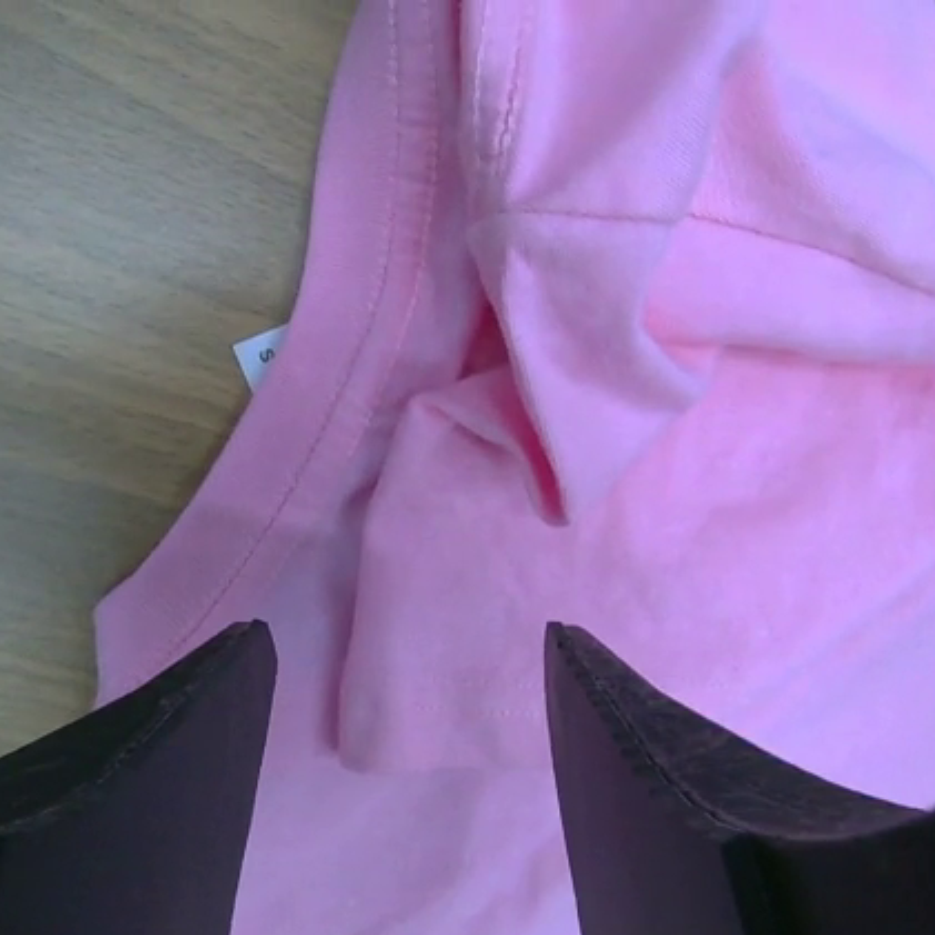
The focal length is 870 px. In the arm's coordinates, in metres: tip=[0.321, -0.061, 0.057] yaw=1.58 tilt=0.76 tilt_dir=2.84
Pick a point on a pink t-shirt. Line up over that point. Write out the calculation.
Pink t-shirt: pixel (714, 345)
Spot straight below the gripper: (361, 588)
Offset right in the picture ≈ 0.071 m
Offset up in the picture ≈ 0.051 m
Picture right, in the arm's axes = (cos(yaw), sin(yaw)) = (cos(1.58), sin(1.58)) = (-0.009, 1.000)
Picture up, in the arm's axes = (-sin(yaw), cos(yaw)) = (-1.000, -0.009)
Move = offset right · picture right + offset up · picture up = 0.071 · (-0.009, 1.000) + 0.051 · (-1.000, -0.009) = (-0.052, 0.071) m
Target = tip + move = (0.321, -0.061) + (-0.052, 0.071) = (0.269, 0.010) m
Length of the move = √((-0.052)² + 0.071²) = 0.088 m
Lined up already (within 0.02 m)? 0.088 ≥ 0.02, so no
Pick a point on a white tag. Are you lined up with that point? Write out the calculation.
White tag: pixel (254, 354)
Spot straight below the gripper: (361, 588)
Offset right in the picture ≈ -0.021 m
Offset up in the picture ≈ 0.049 m
Picture right, in the arm's axes = (cos(yaw), sin(yaw)) = (cos(1.58), sin(1.58)) = (-0.009, 1.000)
Picture up, in the arm's axes = (-sin(yaw), cos(yaw)) = (-1.000, -0.009)
Move = offset right · picture right + offset up · picture up = -0.021 · (-0.009, 1.000) + 0.049 · (-1.000, -0.009) = (-0.049, -0.021) m
Target = tip + move = (0.321, -0.061) + (-0.049, -0.021) = (0.272, -0.082) m
Length of the move = √((-0.049)² + (-0.021)²) = 0.053 m
Lined up (within 0.02 m)? 0.053 ≥ 0.02, so no
